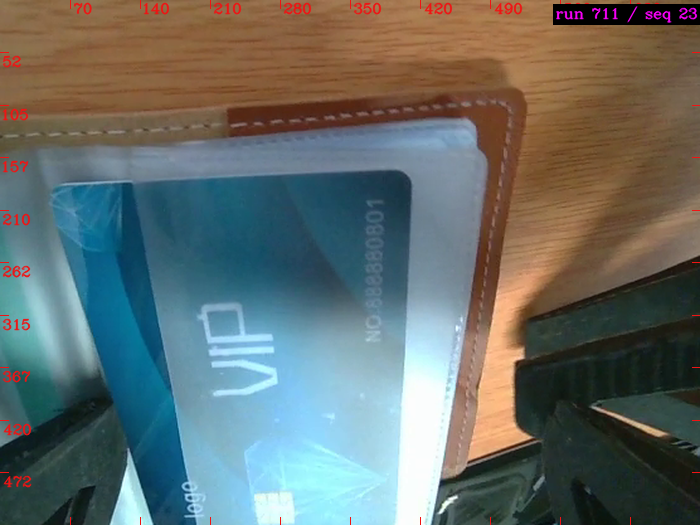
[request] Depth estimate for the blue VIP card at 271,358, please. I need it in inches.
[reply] Approx. 3.5 inches.
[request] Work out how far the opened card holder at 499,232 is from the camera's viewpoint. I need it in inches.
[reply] Approx. 4.4 inches.
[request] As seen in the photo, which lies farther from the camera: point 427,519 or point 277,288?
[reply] Point 427,519.
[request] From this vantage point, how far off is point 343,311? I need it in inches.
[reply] Approx. 3.5 inches.
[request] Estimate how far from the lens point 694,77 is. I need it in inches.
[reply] Approx. 4.5 inches.
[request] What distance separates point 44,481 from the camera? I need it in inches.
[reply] Approx. 2.7 inches.
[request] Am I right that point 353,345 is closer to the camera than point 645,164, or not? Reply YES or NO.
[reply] YES.
